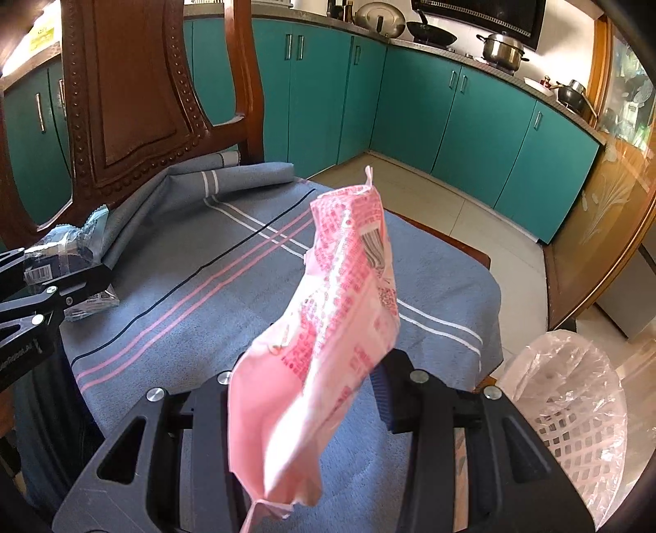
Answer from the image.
**Question:** Estimate the camera's range to point <537, 301>.
**Answer:** 814 millimeters.

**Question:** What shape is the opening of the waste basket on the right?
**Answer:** The opening of the basket is round.

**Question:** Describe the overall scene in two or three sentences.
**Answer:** A black gripper holds a crumpled printed packet above a cloth-covered surface, with a wooden chair back beside it. Behind is a kitchen with a long curved run of cabinets, and pots and pans sit on the counter. A see-through liner hangs in a waste basket on the right.

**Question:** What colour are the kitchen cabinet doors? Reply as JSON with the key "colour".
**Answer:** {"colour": "teal"}

